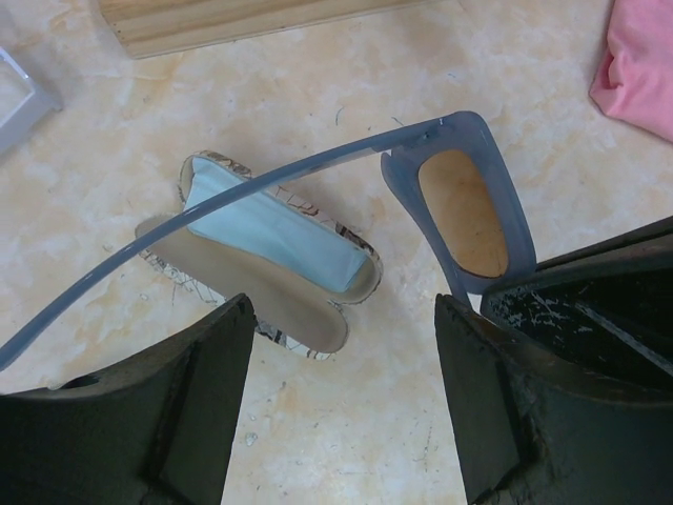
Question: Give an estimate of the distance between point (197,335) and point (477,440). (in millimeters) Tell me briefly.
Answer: Estimated: 75 mm.

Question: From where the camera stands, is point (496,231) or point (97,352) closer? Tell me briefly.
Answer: Should be point (496,231).

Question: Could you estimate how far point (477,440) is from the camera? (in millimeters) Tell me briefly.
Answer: 101 mm from the camera.

